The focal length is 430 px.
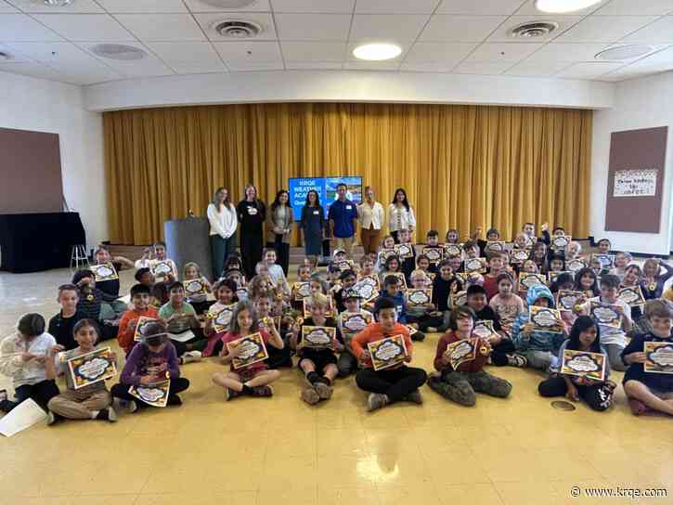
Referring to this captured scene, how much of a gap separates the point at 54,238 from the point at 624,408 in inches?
370

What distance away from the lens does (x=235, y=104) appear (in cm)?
849

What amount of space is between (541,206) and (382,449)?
8.42 metres

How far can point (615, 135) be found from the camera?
29.2 ft

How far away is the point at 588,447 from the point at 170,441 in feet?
7.95

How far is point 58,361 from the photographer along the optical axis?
296 centimetres

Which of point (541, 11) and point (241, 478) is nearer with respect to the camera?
point (241, 478)

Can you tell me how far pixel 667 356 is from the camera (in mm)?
2766

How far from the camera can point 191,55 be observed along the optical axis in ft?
22.1

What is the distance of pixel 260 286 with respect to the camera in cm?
416

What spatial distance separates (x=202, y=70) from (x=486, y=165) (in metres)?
5.94

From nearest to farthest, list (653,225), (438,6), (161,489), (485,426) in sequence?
(161,489)
(485,426)
(438,6)
(653,225)

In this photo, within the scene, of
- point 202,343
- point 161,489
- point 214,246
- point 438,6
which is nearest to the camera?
point 161,489

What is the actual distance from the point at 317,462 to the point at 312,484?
181 mm

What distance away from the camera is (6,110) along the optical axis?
7.80 metres

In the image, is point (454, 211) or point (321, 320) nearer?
point (321, 320)

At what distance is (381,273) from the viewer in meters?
5.47

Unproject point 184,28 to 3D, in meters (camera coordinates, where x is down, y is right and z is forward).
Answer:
(-2.96, -2.01, 5.62)

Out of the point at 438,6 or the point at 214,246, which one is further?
the point at 214,246

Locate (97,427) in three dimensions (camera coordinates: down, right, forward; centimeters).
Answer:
(111, -152, 271)

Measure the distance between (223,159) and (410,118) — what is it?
3956 mm

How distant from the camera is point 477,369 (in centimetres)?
321

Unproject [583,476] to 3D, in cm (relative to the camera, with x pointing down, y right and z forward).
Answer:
(114, 125, 216)
